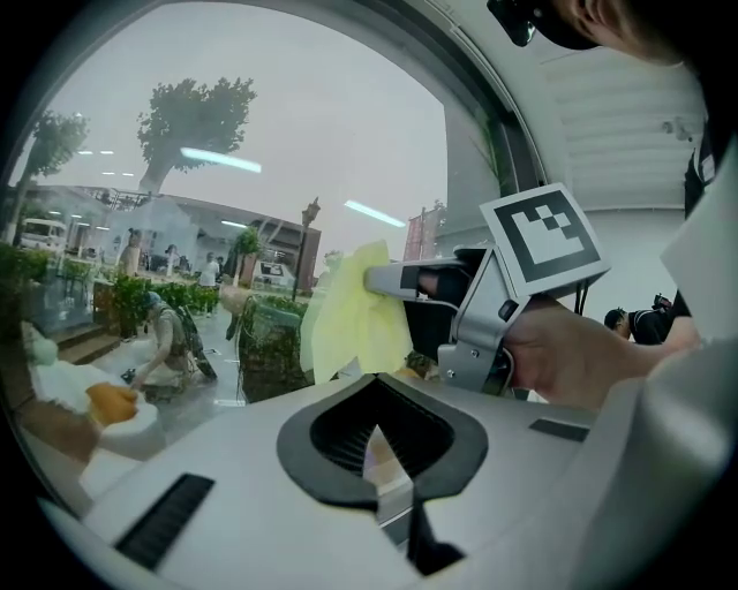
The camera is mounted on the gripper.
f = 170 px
<question>quick q: the cloth located at (352, 318) under 0.3 m from the cam?</question>
<answer>Yes</answer>
<question>How far away does the spot at pixel (390, 356) sit from the point where this was shot?</question>
<answer>About 0.18 m</answer>
<question>Checking: how far is the spot at pixel (366, 258) from my camera right now?</question>
<answer>About 0.19 m</answer>
<question>Answer this for the image: the spot at pixel (356, 357) closer to the camera than the spot at pixel (392, 294)?</question>
<answer>No</answer>
<question>Estimate the camera's range to the spot at pixel (340, 293).</question>
<answer>About 0.18 m</answer>
